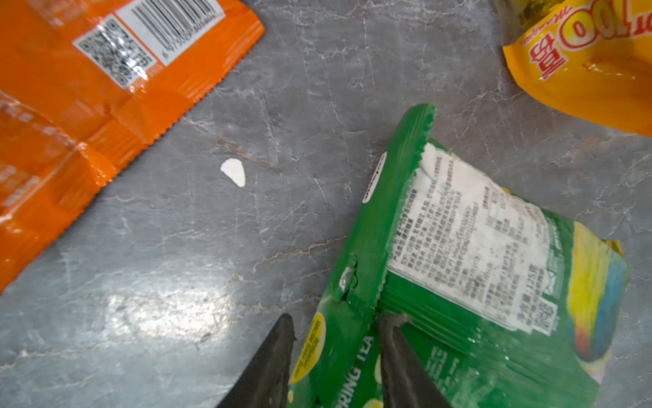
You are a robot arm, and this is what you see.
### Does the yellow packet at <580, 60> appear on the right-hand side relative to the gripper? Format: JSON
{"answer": true}

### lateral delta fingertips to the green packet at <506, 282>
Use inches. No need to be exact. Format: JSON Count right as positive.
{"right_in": 3}

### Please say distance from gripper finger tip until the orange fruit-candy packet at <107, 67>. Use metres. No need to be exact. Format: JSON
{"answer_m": 0.12}

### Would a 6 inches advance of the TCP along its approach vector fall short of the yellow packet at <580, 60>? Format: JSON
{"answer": false}

